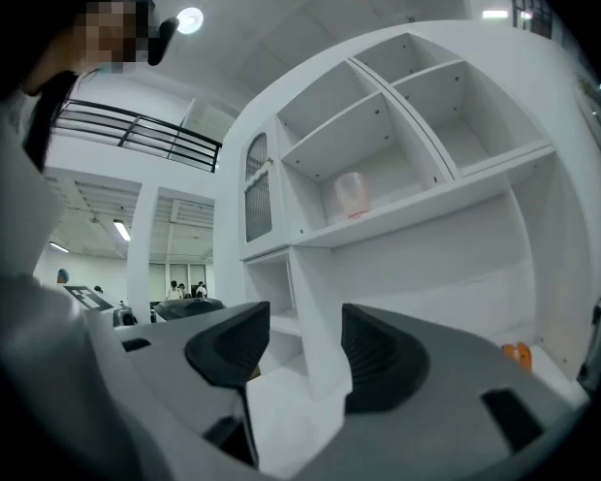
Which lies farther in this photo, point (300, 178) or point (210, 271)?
point (210, 271)

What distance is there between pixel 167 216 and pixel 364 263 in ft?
10.487

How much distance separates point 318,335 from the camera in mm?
390

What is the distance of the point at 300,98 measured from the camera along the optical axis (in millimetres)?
489

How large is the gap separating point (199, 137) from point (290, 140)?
8.691 feet

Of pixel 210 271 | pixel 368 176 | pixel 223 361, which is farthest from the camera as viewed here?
pixel 210 271

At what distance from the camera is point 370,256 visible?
19.30 inches

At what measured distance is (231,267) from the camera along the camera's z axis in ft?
4.176

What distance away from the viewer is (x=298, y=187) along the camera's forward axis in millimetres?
517

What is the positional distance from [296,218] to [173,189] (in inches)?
77.89

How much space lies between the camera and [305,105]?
0.523 m

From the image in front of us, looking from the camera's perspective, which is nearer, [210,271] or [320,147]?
[320,147]

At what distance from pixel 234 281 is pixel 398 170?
1.363 metres

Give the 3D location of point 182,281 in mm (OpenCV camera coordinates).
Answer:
(-5310, 1892, 5516)

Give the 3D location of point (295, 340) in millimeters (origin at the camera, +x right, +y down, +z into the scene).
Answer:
(-27, 487, 636)

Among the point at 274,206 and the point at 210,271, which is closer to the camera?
the point at 274,206

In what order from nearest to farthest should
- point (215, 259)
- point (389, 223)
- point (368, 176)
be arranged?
point (389, 223) → point (368, 176) → point (215, 259)

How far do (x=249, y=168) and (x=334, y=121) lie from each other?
0.441m

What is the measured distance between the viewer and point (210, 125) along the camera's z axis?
3.147 meters

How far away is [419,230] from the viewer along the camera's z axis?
1.275 ft

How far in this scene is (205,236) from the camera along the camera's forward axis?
11.745 feet

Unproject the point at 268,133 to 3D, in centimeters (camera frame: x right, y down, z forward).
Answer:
(-14.0, -46.6, 54.5)

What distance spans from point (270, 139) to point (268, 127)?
108 mm
